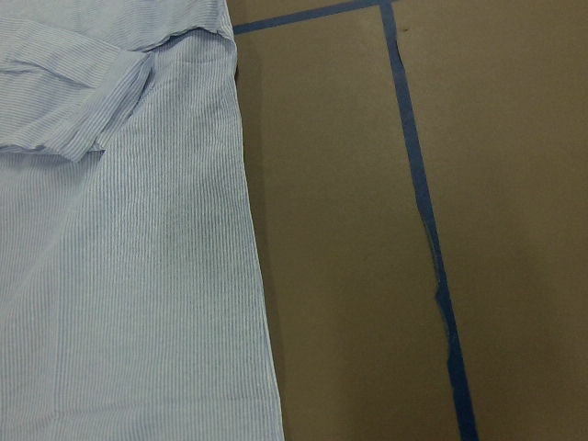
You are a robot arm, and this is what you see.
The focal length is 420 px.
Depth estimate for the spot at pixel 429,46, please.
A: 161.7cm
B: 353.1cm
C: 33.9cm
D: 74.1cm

C

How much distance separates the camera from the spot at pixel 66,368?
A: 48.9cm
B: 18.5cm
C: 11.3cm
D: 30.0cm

D

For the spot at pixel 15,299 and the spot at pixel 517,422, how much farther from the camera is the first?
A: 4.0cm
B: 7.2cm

B

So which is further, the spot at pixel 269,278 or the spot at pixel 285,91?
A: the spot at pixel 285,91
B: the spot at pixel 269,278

A

